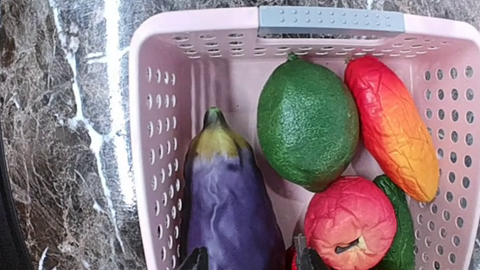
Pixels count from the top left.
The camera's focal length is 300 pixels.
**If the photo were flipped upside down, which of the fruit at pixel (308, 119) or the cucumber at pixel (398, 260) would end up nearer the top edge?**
the cucumber

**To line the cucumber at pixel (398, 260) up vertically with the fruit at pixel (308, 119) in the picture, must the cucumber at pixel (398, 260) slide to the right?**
no

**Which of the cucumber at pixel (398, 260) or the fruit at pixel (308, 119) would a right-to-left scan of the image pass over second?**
the fruit

